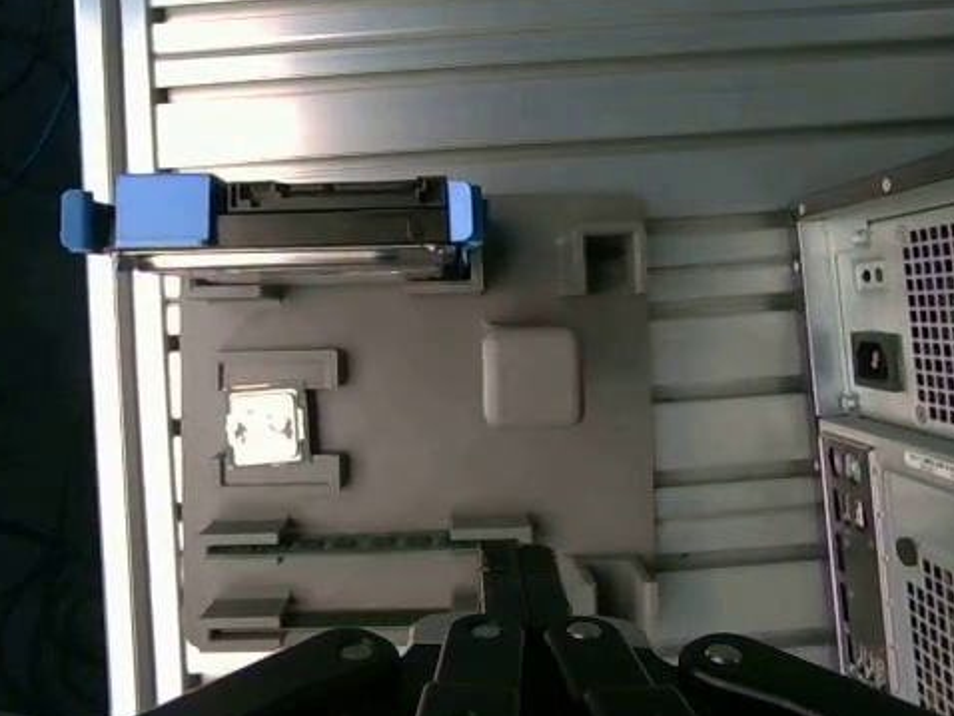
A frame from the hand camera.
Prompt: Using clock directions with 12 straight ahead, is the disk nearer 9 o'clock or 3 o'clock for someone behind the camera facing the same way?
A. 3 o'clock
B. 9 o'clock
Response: B

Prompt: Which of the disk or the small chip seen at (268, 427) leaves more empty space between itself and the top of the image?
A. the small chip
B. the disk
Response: A

